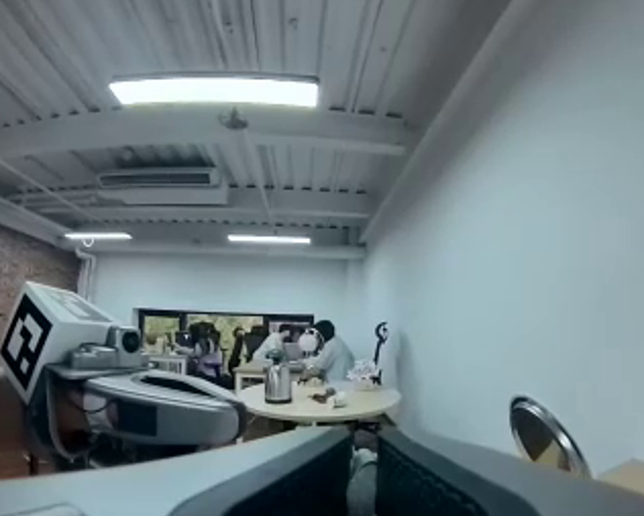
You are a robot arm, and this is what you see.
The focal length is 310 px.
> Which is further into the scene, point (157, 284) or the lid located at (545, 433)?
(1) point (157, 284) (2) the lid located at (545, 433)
1
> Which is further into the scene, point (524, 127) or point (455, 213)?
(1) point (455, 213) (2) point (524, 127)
1
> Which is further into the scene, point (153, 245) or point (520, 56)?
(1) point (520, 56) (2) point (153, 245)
2
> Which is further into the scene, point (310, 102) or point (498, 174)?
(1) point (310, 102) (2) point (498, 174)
1
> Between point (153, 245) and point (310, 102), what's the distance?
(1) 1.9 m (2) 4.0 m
2
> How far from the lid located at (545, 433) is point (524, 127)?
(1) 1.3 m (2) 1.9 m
1
